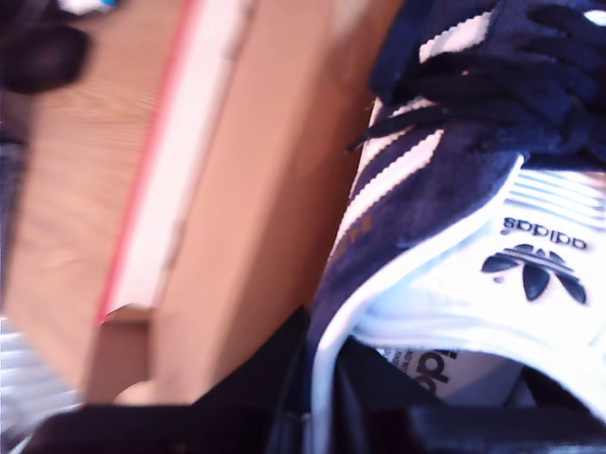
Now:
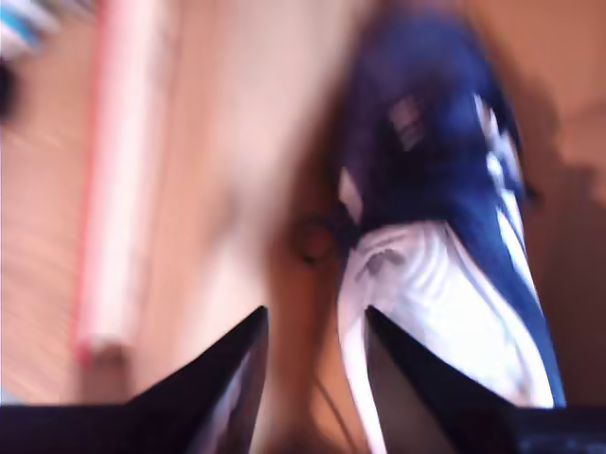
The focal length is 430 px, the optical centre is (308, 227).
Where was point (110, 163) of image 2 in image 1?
[172, 134]
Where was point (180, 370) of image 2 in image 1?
on the gripper
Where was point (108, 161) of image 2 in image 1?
[170, 132]
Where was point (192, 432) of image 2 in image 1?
on the gripper
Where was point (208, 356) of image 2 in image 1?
on the gripper
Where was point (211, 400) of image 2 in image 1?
on the gripper
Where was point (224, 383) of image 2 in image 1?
on the gripper
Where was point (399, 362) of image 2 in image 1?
on the gripper
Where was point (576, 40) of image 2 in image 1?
out of view
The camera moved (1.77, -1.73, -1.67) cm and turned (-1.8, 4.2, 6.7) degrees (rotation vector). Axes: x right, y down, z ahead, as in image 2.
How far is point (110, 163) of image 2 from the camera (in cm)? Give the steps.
Match in image 1: (172, 134)
Lens distortion: small
With the camera's turn undone = (172, 134) rotated by (1.8, -4.2, -6.7) degrees = (124, 136)
Shift in y = 136 - 163 = -27 px
Pixels from centre = 136 - 227 = -91 px
Depth = (focal length * move down - pixels from centre * move ahead) / shift = (430 * (-1.73) - (-91) * (-1.67)) / (-27) = (-743.9 - 151.97) / (-27) = -895.87 / (-27) = 33.2 cm
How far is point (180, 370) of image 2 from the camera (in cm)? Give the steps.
Match in image 1: it moves with the camera, so can't triangulate
Depth: about 9.2 cm
